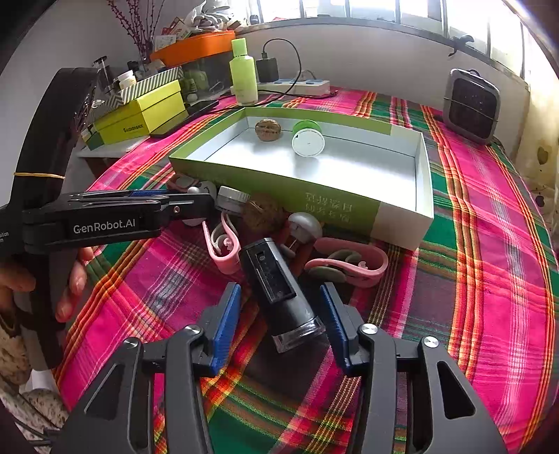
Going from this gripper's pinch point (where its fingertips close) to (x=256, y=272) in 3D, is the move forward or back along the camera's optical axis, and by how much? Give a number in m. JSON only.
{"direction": "back", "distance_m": 0.019}

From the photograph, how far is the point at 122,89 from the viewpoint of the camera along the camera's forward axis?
318 millimetres

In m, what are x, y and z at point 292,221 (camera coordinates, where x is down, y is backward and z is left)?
(-0.009, -0.141, -0.010)

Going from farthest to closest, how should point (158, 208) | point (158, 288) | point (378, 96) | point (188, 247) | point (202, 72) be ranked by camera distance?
1. point (202, 72)
2. point (378, 96)
3. point (188, 247)
4. point (158, 288)
5. point (158, 208)

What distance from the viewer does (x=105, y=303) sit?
134 millimetres

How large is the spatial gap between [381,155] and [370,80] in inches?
17.44

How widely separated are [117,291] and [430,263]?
0.815ft

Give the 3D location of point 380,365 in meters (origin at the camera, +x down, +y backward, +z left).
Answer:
(0.044, -0.056, -0.034)

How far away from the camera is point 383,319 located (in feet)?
0.360

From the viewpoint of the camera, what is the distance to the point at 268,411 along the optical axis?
85 millimetres

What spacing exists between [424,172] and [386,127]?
0.083m

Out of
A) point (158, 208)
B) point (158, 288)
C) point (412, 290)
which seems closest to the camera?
point (158, 208)

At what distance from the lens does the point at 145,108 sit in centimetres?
35.2

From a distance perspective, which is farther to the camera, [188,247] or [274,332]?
[188,247]

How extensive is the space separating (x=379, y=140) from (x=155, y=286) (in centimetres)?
27.0

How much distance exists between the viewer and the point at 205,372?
6.3cm

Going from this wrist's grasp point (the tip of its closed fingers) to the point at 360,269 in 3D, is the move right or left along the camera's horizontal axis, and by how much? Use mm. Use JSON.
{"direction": "right", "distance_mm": 46}

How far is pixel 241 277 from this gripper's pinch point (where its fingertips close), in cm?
2.9

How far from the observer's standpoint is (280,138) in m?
0.256

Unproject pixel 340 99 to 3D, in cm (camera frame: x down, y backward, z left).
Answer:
(-28.4, -37.2, -13.2)

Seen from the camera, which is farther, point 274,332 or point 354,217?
point 354,217

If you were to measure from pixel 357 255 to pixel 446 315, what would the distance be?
0.253ft

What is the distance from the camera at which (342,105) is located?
1.112 feet

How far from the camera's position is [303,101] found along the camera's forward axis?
0.362 meters

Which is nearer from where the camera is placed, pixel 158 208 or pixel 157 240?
pixel 158 208

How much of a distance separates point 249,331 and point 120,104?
0.522 metres

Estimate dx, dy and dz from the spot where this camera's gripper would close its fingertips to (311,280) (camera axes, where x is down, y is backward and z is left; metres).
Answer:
(-0.007, -0.005, -0.020)
